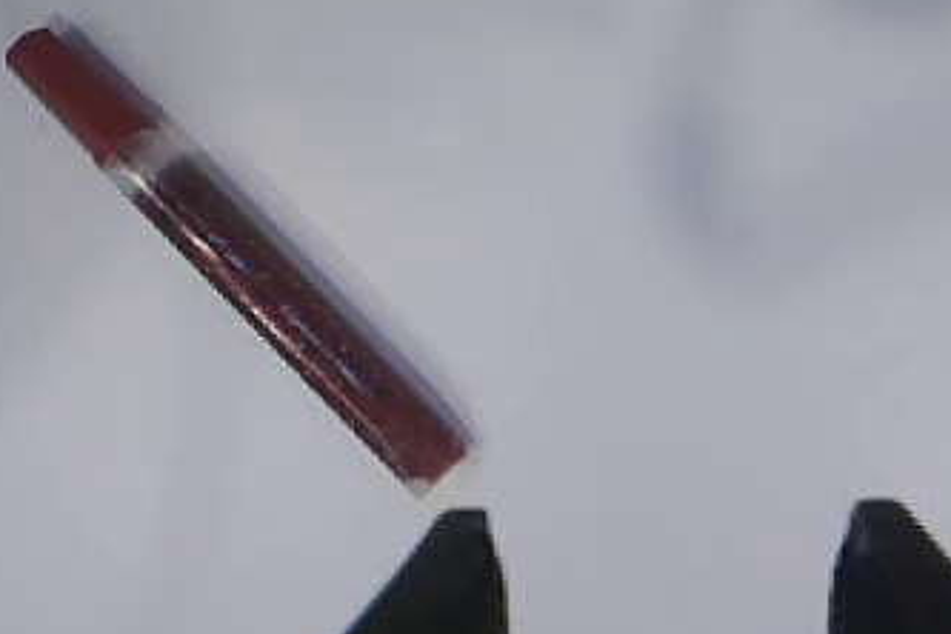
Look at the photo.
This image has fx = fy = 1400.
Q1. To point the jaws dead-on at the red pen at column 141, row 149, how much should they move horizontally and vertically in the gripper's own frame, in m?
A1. left by 0.107, then down by 0.031

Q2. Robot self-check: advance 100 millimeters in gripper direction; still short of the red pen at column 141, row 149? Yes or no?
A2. Yes

